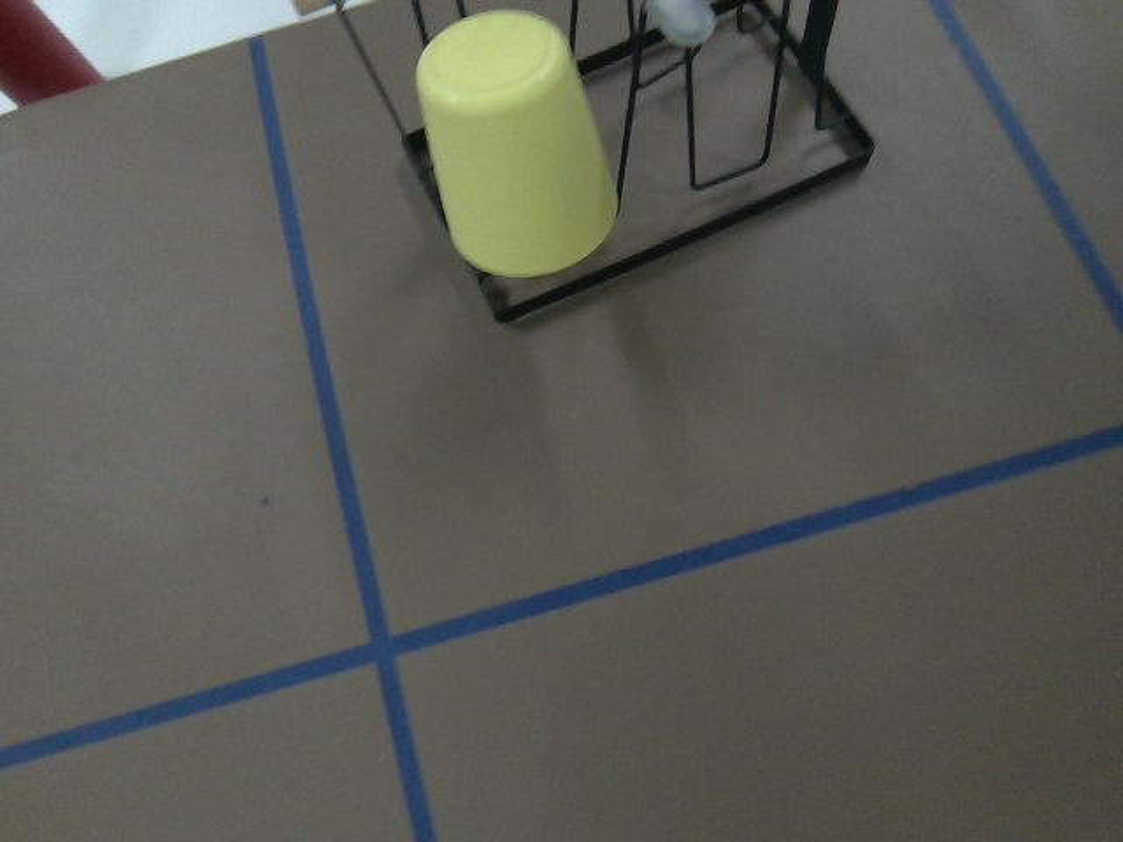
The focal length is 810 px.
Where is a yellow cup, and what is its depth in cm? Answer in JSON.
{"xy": [529, 193], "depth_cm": 31.5}
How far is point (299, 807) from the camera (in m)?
0.385
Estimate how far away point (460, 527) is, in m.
0.414
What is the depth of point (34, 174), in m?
0.508
